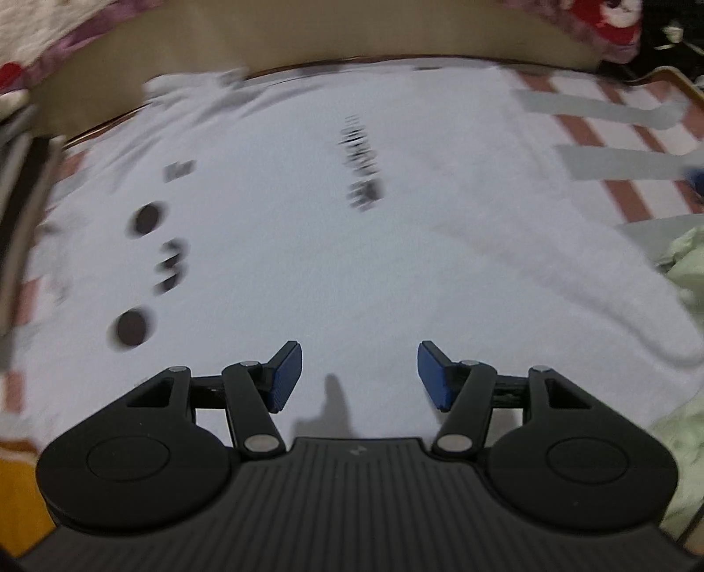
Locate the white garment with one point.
(308, 246)
